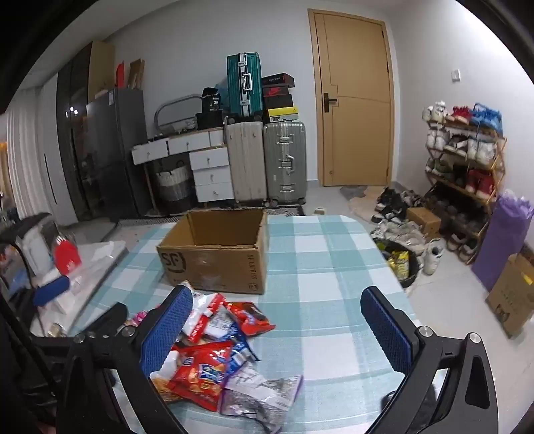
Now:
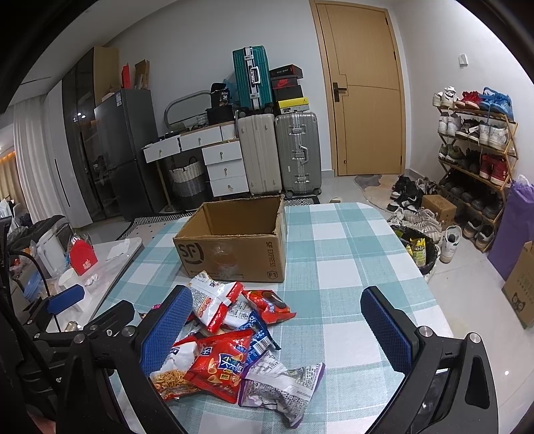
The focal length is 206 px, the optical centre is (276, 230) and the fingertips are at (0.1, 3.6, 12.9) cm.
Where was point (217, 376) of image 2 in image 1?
[198, 385]
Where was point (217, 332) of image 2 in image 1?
[199, 342]
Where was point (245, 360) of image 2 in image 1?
[225, 370]
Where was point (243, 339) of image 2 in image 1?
[223, 349]
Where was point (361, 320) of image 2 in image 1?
[341, 333]
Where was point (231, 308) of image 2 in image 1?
[212, 319]
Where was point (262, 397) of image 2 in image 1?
[242, 407]
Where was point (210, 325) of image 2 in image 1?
[192, 335]
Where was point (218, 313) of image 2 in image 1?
[199, 323]
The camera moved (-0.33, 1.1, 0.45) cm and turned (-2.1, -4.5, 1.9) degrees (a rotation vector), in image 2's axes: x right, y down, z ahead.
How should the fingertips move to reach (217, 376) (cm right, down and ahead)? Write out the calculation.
Same point in image 1: (198, 385)
Lens distortion: too large to triangulate
Depth by eye ≈ 19.6 cm
Right of the camera ≈ -7.1 cm
Down from the camera ≈ 17.7 cm
Offset = (right, down, depth) − fingertips = (-7.1, 17.7, 19.6) − (0.1, 3.6, 12.9) = (-7.2, 14.1, 6.7) cm
Would the fingertips close on that exact spot? no
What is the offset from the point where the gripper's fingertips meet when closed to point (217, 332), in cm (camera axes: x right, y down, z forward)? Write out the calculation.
Same point in image 1: (199, 342)
Lens distortion: too large to triangulate
Depth by eye ≈ 28.0 cm
Right of the camera ≈ -9.0 cm
Down from the camera ≈ 15.6 cm
Offset = (right, down, depth) − fingertips = (-9.0, 15.6, 28.0) − (0.1, 3.6, 12.9) = (-9.1, 12.0, 15.1) cm
Would the fingertips close on that exact spot? no
